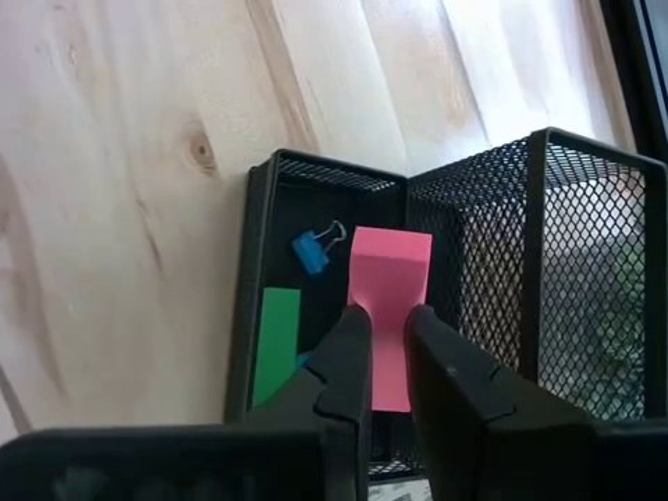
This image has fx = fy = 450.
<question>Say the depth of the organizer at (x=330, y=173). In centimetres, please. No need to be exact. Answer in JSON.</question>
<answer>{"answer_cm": 16}</answer>
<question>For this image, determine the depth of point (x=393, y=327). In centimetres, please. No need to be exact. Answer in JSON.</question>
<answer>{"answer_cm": 10}</answer>
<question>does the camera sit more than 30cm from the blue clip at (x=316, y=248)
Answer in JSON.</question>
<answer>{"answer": false}</answer>
